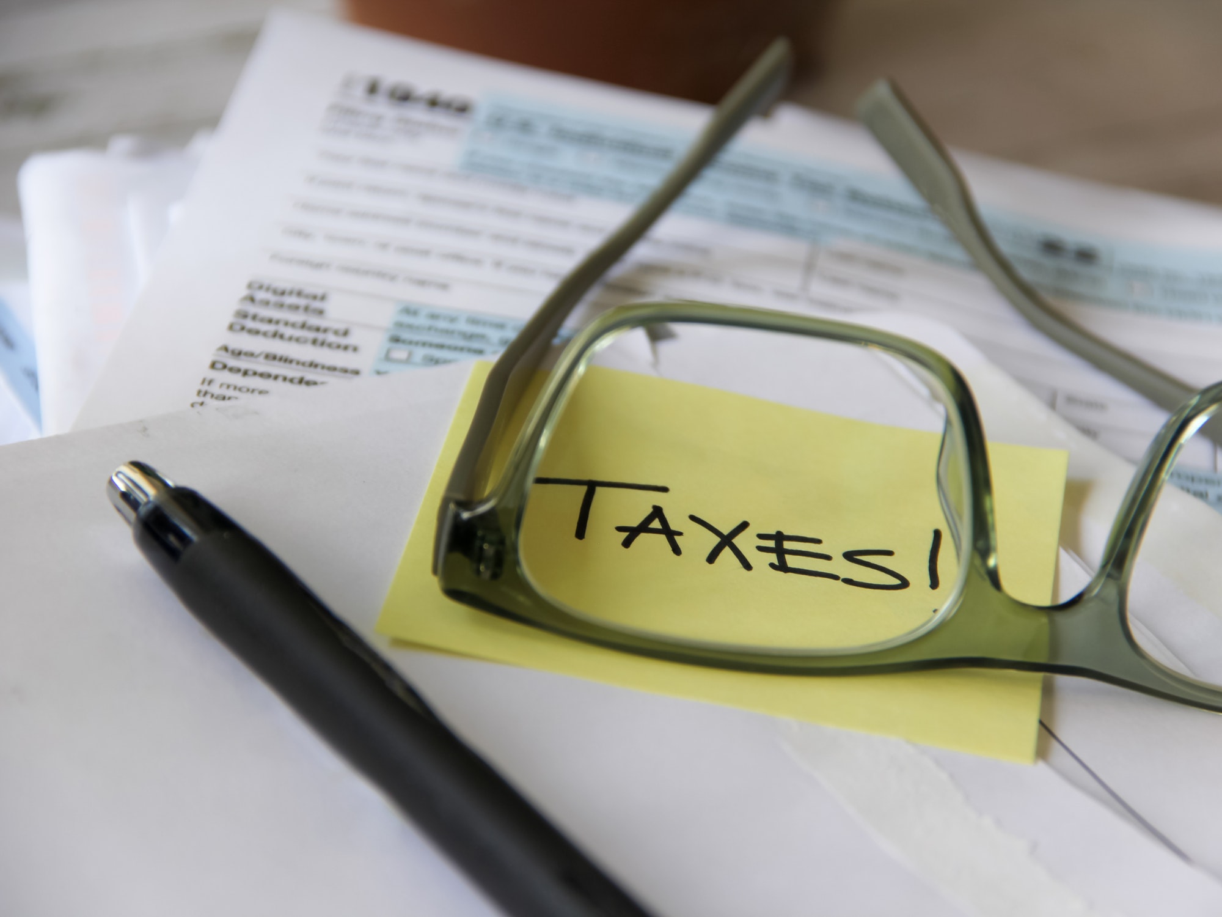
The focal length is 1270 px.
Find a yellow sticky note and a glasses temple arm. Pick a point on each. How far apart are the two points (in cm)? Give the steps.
Yellow sticky note: pixel (754, 565), depth ≈ 14.8 cm
Glasses temple arm: pixel (603, 258), depth ≈ 18.4 cm
Offset in the image plane ≈ 4.5 cm
Depth offset = 18.4 - 14.8 = 3.6 cm
Total distance = sqrt(offset in the image plane^2 + depth offset^2) = sqrt(4.5^2 + 3.6^2) = 5.8 cm
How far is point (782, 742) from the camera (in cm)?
13.6
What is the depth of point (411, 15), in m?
0.224
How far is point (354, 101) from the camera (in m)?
0.203
